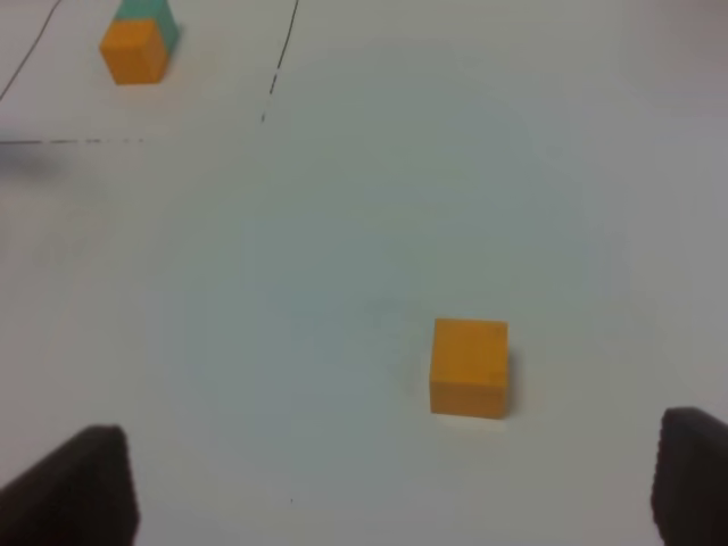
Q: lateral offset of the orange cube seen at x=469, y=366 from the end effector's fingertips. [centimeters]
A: 5.3 cm right.
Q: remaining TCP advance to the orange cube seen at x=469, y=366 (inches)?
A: 8.6 in.
